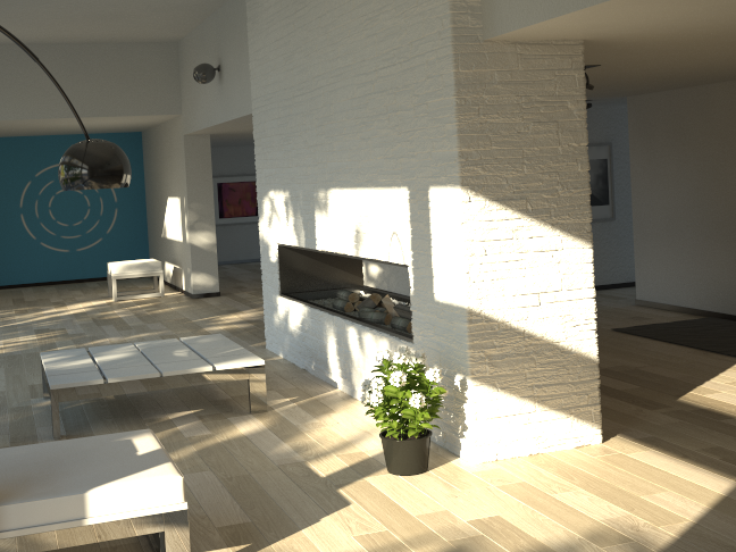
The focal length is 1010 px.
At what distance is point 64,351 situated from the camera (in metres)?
6.68

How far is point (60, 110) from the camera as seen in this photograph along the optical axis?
37.0 ft

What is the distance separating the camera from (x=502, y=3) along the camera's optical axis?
4398 millimetres

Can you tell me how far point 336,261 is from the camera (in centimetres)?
784

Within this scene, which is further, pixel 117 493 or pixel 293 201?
pixel 293 201

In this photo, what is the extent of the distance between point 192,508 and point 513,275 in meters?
1.78

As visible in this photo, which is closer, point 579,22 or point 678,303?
point 579,22

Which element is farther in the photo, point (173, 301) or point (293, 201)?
point (173, 301)

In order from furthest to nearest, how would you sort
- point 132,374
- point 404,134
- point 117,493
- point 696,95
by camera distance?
1. point 696,95
2. point 132,374
3. point 404,134
4. point 117,493

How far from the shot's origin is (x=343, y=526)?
13.1ft

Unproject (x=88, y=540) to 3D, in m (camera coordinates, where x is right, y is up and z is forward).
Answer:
(-0.93, -0.87, 3.38)

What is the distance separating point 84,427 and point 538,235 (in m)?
2.87

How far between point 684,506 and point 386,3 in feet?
9.29

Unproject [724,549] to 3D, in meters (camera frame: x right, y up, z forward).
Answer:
(1.23, -0.94, 3.60)

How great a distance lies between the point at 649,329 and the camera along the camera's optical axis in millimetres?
8088

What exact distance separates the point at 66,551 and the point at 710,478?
2.65 metres

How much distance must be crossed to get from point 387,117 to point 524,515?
7.39 feet

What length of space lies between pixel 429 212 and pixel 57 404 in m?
2.35

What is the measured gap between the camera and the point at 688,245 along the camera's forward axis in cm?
878

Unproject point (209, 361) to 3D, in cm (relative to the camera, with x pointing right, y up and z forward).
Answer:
(-95, -51, 606)

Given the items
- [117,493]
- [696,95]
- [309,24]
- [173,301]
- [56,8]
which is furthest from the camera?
[173,301]

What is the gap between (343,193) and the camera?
6.11 meters

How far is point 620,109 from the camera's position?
10.7m
